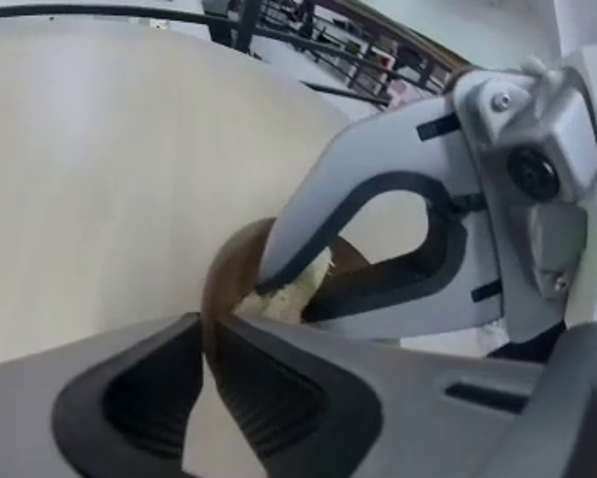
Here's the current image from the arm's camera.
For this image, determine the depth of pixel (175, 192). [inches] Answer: About 7.7 inches.
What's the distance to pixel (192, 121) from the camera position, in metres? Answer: About 0.259 metres.
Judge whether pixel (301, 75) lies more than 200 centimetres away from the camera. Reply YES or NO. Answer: YES.
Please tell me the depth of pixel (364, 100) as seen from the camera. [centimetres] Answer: About 135.1 centimetres.
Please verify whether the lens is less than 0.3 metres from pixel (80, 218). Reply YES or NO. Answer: YES.
